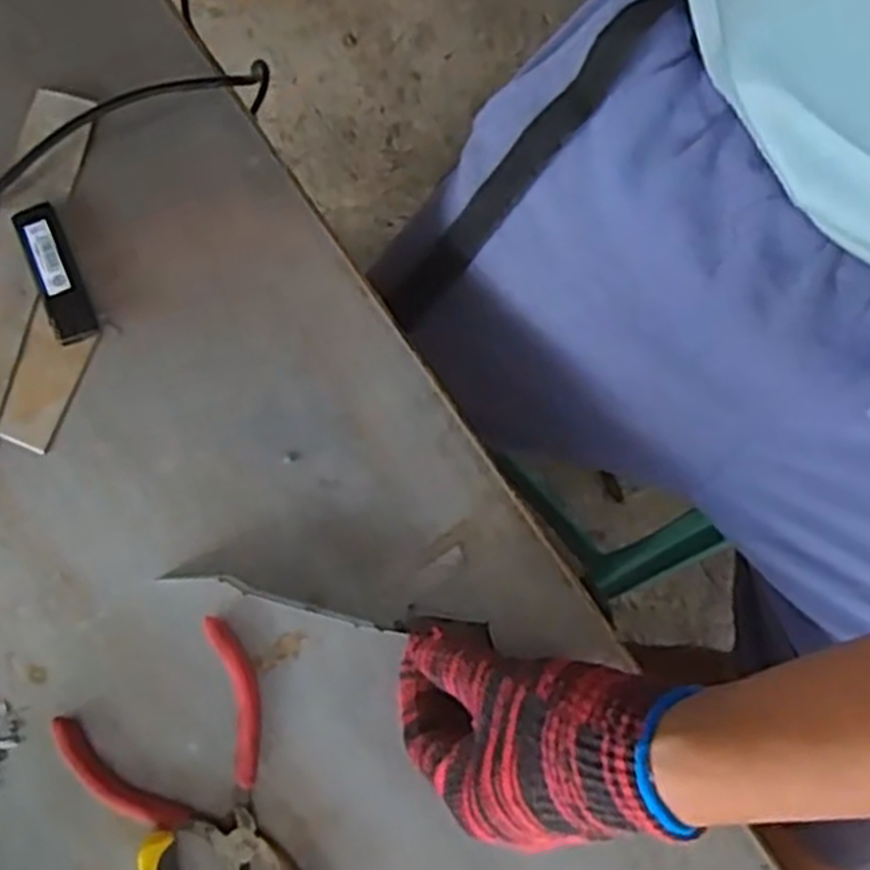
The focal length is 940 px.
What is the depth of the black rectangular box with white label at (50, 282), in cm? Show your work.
Edge pixels: (31, 206), (83, 340)
Real size ~ 7.8 cm
Size in the image = sqrt((83 - 31)**2 + (340 - 206)**2) = 144 px
Depth = focal length * real size / size in the image = 940 * 7.8 / 144 = 50.9 cm
